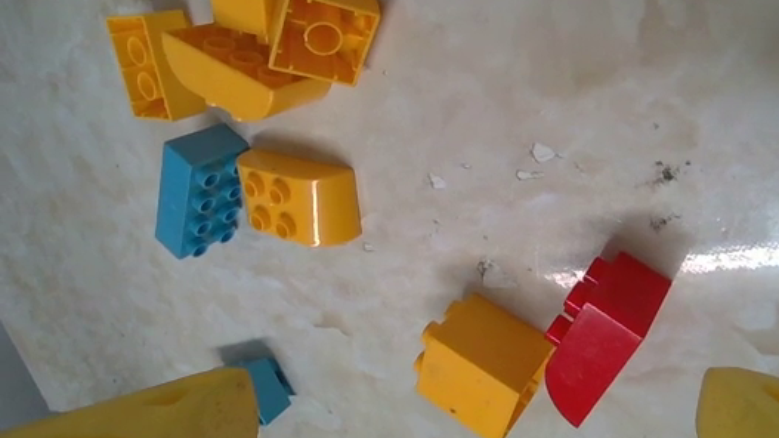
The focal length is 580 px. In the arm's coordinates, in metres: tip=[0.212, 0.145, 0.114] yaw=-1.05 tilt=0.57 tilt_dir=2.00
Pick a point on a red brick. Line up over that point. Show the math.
Red brick: at (606, 326)
Where the gripper would land: (663, 176)
Offset right in the image ≈ -0.002 m
Offset up in the image ≈ -0.036 m
Image right, in the arm's axes = (cos(yaw), sin(yaw)) = (cos(-1.05), sin(-1.05)) = (0.498, -0.867)
Image up, in the arm's axes = (-sin(yaw), cos(yaw)) = (0.867, 0.498)
Move = offset right · image right + offset up · image up = -0.002 · (0.498, -0.867) + (-0.036) · (0.867, 0.498) = (-0.032, -0.016) m
New position = tip + move = (0.212, 0.145) + (-0.032, -0.016) = (0.180, 0.129) m
Distance to move = √((-0.032)² + (-0.016)²) = 0.036 m
Lined up already (within 0.02 m)? 0.036 ≥ 0.02, so no
